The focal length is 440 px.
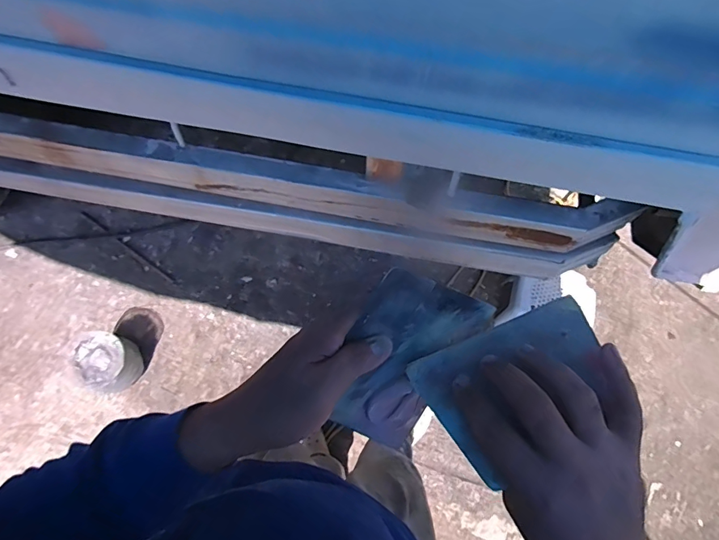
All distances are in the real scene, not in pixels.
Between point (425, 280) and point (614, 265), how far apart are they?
1.721m

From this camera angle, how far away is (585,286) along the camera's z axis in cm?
152.5

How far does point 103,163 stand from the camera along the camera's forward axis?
87.0 centimetres

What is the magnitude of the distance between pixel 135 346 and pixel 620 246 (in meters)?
1.846

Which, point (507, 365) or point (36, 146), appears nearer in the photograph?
point (507, 365)

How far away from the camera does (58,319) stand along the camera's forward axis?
1.527 m

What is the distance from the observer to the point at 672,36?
35.5 centimetres

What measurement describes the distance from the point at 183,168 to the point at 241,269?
85.0cm

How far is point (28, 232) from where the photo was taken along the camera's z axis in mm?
1621

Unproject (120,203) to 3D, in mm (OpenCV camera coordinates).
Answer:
(-567, -157, 1033)

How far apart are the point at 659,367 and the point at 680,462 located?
0.318 metres

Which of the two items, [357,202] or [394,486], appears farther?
[357,202]

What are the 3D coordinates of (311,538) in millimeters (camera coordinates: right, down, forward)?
(-41, 228, 370)

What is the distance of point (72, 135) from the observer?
2.601 ft

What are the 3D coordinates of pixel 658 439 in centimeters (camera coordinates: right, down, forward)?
(102.0, 57.9, 148.4)

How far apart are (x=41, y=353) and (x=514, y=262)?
61.14 inches

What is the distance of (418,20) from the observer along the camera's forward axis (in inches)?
15.43

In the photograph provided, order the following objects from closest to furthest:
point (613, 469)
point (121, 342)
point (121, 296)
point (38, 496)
1. point (613, 469)
2. point (38, 496)
3. point (121, 342)
4. point (121, 296)

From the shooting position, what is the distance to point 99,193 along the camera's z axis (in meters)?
0.999

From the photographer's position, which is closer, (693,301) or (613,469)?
(613,469)

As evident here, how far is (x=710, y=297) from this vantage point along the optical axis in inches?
66.88

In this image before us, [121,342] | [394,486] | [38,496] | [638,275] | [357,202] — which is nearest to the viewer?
[38,496]

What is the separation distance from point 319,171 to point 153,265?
1.092 meters
